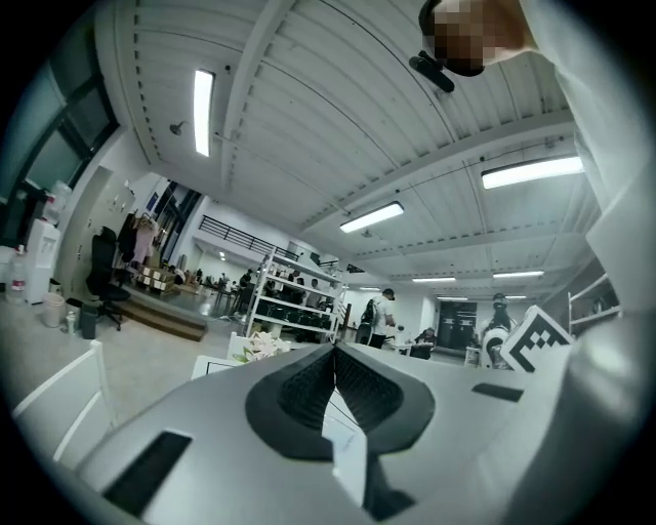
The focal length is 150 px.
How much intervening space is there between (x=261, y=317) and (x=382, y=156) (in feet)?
10.220

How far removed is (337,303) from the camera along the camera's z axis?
3870mm

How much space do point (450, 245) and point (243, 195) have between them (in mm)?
4374

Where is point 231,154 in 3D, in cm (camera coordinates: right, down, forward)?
(-148.5, -168.8, 175.4)

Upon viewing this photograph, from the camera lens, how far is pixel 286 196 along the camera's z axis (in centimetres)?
269.3

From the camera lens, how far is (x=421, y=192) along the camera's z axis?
71.78 inches

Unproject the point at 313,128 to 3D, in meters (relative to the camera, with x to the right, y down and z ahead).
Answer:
(-0.195, -1.530, 1.354)

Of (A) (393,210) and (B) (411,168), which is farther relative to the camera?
(A) (393,210)

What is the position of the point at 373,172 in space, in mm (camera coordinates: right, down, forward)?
(552, -1224, 1773)

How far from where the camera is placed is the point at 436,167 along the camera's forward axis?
4.065ft

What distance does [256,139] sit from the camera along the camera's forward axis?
1562 mm

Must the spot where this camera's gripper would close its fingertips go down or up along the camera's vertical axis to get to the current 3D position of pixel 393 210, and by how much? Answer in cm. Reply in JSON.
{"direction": "up", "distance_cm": 78.9}

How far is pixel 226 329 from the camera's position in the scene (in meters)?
2.654

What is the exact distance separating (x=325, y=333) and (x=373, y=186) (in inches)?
135.27

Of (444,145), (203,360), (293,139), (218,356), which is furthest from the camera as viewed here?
(218,356)

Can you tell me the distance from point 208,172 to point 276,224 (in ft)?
5.892

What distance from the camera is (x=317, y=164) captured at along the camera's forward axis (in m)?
1.856

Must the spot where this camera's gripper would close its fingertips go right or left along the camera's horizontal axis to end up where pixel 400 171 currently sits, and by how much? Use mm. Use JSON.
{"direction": "right", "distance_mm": 804}

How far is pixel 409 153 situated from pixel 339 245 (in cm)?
310.8

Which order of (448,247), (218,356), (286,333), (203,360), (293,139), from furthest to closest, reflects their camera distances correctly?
(286,333) → (448,247) → (218,356) → (293,139) → (203,360)

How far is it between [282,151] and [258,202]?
1644 mm

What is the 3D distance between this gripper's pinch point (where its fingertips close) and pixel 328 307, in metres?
3.668

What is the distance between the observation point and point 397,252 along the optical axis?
3498mm

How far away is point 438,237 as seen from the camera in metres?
2.655

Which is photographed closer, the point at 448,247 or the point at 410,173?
the point at 410,173

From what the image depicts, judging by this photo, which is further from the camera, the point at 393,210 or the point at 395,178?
the point at 393,210

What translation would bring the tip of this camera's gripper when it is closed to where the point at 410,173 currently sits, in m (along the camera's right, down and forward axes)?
(0.863, -1.080, 1.318)
